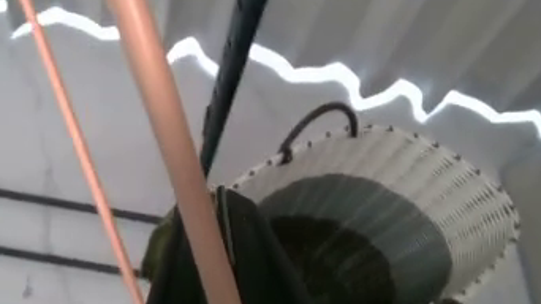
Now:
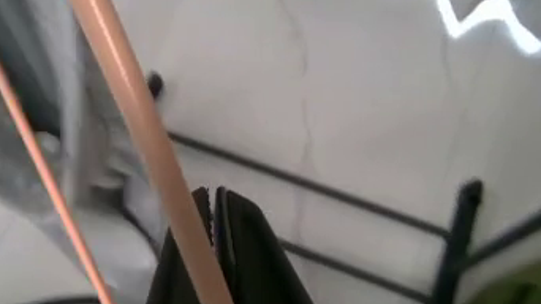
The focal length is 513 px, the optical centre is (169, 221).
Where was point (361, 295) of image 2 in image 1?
[109, 287]
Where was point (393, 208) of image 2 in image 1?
[127, 210]
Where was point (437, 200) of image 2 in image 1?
[159, 196]
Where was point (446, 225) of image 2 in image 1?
[164, 215]
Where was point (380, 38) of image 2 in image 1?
[101, 77]
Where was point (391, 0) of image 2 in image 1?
[106, 47]
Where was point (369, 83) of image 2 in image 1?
[96, 113]
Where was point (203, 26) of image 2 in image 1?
out of view
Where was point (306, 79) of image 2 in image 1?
[42, 116]
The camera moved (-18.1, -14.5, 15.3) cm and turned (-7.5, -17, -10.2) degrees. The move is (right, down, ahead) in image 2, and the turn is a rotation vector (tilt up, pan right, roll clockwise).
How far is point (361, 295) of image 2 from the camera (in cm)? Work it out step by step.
Same point in image 1: (109, 287)
Lens distortion: small
Corrected for the turn = (109, 287) rotated by (7.5, 17, 10.2) degrees = (257, 222)
Disparity in x = 257 - 361 = -104 px
Pixels from centre = 257 - 169 = 88 px
Depth = (focal length · move right - pixels from centre · move ahead) / disparity = (513 · (-18.1) - 88 · 15.3) / (-104) = (-9285.3 - 1346.4) / (-104) = -10631.7 / (-104) = 102.2 cm
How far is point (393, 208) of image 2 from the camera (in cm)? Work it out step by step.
Same point in image 1: (127, 210)
Lens distortion: small
Corrected for the turn = (127, 210) rotated by (7.5, 17, 10.2) degrees = (290, 148)
Disparity in x = 290 - 393 = -103 px
Pixels from centre = 290 - 169 = 121 px
Depth = (focal length · move right - pixels from centre · move ahead) / disparity = (513 · (-18.1) - 121 · 15.3) / (-103) = (-9285.3 - 1851.3) / (-103) = -11136.6 / (-103) = 108.1 cm
